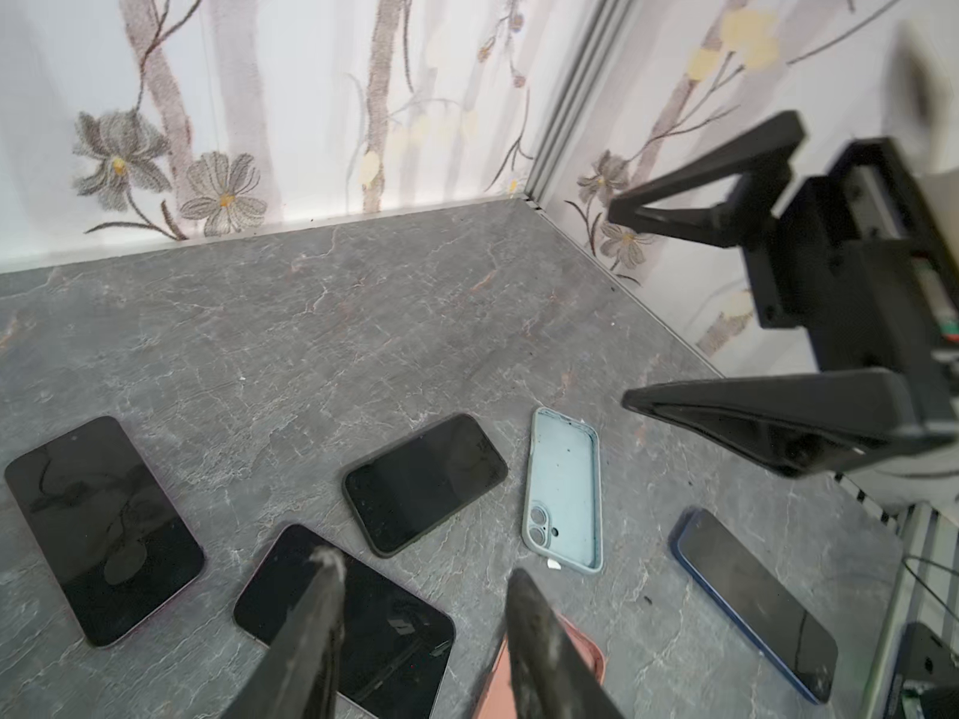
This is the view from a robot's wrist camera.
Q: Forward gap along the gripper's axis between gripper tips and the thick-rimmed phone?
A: 215 millimetres
